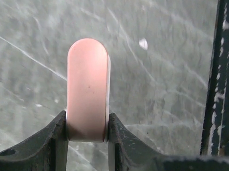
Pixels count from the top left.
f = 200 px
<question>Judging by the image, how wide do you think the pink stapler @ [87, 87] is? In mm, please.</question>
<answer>23</answer>
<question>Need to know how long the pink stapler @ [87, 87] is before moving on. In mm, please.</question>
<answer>59</answer>
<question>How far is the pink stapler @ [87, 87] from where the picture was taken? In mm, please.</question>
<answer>112</answer>
